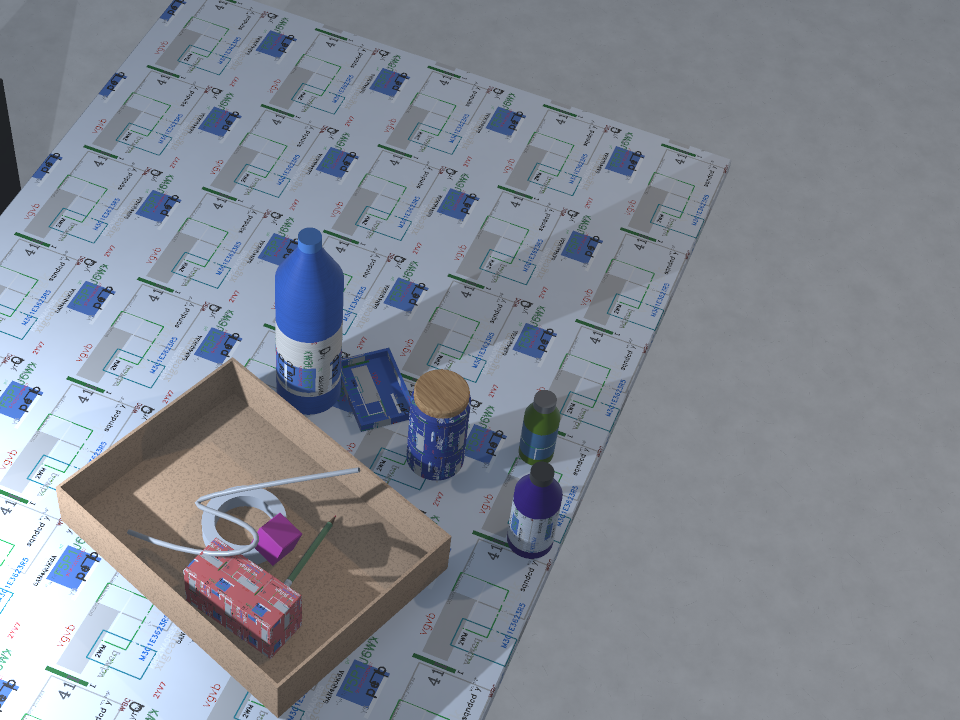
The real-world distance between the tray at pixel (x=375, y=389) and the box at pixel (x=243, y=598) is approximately 0.42 meters.
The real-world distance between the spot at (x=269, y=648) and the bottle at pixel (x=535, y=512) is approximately 0.37 meters.
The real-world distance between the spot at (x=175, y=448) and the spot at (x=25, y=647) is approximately 0.34 meters.
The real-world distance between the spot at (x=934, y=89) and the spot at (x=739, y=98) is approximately 0.48 meters.
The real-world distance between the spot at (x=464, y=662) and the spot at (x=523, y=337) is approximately 0.53 meters.
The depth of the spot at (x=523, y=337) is 2.58 meters.
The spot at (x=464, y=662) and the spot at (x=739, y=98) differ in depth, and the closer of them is the spot at (x=464, y=662).
